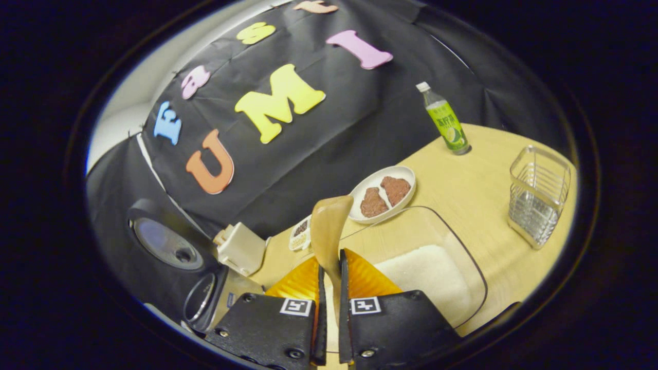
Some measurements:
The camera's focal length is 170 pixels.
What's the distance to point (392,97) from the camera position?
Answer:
0.528 metres
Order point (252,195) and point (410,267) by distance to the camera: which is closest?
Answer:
point (410,267)
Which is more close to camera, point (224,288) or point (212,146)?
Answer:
point (224,288)
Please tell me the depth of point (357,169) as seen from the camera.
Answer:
0.670 metres
